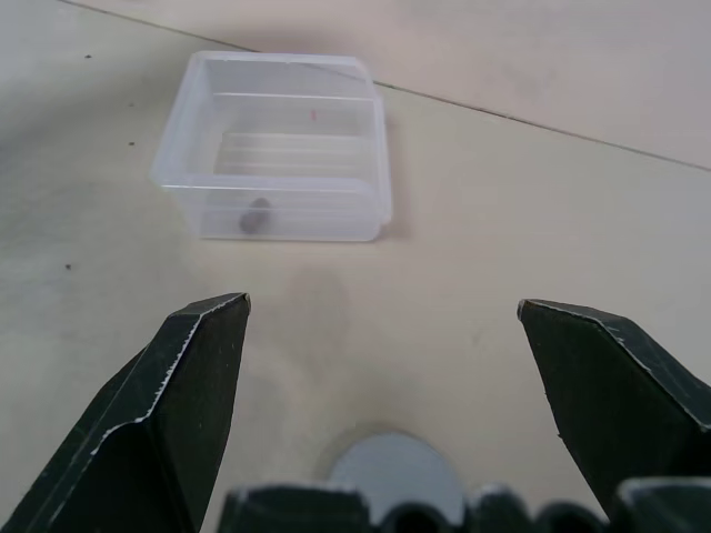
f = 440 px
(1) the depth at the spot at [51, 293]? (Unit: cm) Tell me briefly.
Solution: Its depth is about 19.5 cm.
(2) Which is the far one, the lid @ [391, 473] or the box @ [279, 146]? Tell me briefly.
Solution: The box.
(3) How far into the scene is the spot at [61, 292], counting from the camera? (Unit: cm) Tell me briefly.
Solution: Somewhere near 19.6 cm.
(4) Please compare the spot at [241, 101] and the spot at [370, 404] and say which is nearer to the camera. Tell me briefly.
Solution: It's the spot at [370, 404].
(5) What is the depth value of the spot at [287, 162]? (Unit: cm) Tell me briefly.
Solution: About 25.4 cm.
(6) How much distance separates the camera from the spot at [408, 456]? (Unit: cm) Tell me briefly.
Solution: About 16.3 cm.
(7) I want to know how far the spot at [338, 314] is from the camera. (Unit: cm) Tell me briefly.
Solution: It's roughly 20.1 cm from the lens.
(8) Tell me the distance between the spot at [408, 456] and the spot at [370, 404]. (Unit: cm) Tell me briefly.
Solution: It comes to 2.4 cm.
